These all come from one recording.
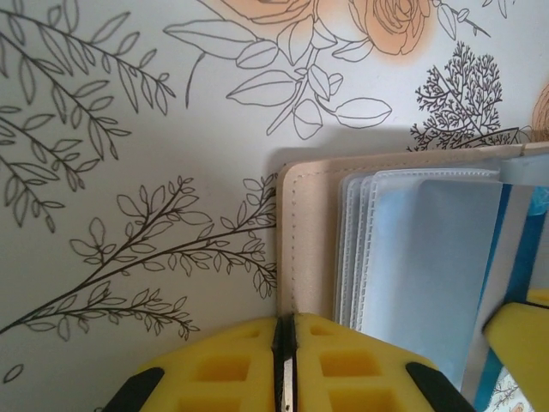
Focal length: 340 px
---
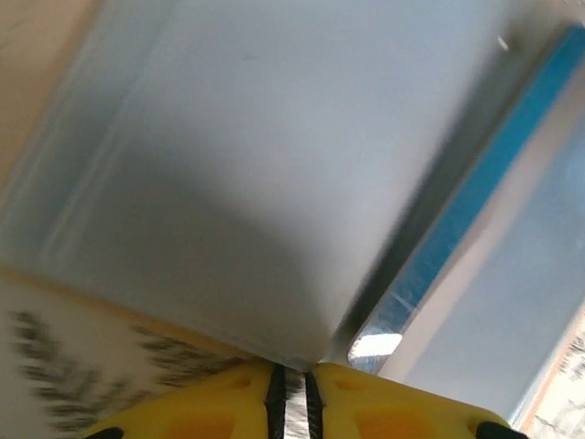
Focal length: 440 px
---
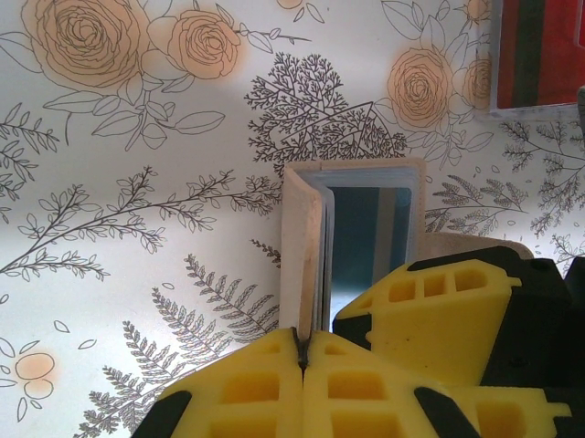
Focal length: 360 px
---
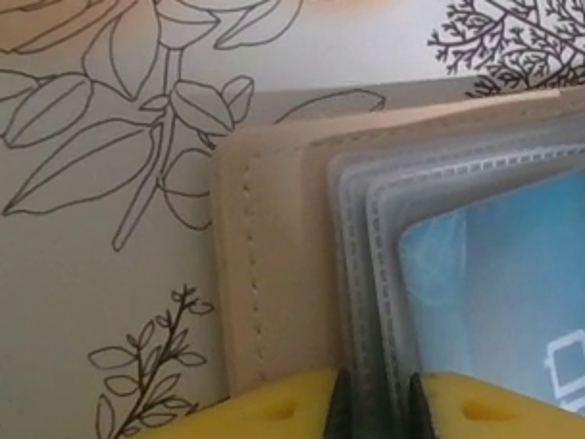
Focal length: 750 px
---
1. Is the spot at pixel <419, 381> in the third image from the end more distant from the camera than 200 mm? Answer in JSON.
{"estimate": false}
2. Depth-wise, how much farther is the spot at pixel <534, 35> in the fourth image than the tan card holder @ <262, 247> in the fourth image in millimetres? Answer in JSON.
{"estimate_mm": 21}
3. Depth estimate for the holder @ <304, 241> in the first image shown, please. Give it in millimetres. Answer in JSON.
{"estimate_mm": 88}
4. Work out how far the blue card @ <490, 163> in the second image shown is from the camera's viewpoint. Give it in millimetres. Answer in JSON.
{"estimate_mm": 106}
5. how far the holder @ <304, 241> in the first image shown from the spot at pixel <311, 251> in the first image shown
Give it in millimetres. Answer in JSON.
{"estimate_mm": 4}
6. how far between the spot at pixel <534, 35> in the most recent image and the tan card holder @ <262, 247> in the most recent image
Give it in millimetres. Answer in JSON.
{"estimate_mm": 58}
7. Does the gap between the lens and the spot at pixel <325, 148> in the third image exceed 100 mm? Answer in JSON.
{"estimate": true}
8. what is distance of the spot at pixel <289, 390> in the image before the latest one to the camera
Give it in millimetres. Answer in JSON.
{"estimate_mm": 63}
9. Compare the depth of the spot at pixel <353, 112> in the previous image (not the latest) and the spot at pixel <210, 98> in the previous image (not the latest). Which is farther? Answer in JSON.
{"estimate": "spot at pixel <353, 112> in the previous image (not the latest)"}
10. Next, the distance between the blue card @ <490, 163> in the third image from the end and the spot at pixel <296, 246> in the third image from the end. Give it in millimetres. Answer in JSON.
{"estimate_mm": 55}
